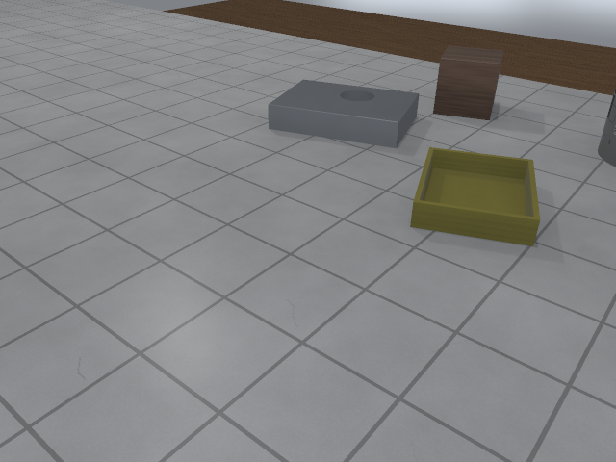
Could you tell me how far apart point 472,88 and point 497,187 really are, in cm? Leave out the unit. 14.3
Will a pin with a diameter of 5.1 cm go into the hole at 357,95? no
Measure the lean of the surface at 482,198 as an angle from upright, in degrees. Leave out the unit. 90
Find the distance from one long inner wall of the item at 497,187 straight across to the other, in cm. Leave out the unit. 6.2
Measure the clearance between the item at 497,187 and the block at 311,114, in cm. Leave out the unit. 4.0
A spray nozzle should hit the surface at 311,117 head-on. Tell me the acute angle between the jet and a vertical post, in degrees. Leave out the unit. 90
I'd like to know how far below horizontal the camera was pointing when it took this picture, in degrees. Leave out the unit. 32
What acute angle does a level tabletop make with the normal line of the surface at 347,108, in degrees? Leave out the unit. 90
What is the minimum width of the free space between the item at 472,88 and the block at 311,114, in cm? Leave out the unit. 1.8
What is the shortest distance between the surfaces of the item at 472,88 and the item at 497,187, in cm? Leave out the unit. 11.7
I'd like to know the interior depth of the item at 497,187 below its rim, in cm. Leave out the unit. 1.4
